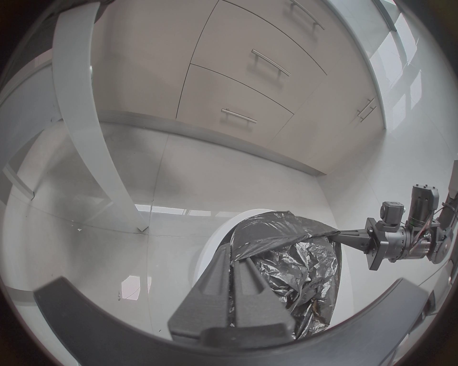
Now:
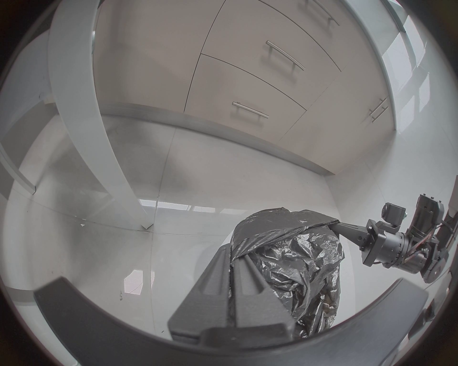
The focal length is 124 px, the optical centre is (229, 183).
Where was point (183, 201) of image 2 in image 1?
[176, 205]
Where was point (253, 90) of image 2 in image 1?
[241, 97]
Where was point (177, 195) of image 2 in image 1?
[170, 199]
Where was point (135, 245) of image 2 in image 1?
[132, 247]
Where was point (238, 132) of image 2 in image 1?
[229, 137]
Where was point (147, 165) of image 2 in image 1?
[141, 171]
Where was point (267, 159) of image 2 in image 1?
[258, 161]
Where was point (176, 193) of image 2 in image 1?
[169, 197]
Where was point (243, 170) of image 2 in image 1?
[234, 173]
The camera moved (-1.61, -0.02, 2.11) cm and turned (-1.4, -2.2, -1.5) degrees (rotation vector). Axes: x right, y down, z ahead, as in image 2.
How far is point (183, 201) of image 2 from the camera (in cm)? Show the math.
Same point in image 1: (176, 205)
Lens distortion: small
Without the rotation = (176, 205) rotated by (1.4, 2.2, 1.5) degrees = (181, 200)
Shift in x = 181 - 183 = -2 px, too small to triangulate
Estimated depth: about 37.4 cm
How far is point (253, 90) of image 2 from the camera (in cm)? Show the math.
Same point in image 1: (241, 97)
Lens distortion: too large to triangulate
Estimated depth: about 36.5 cm
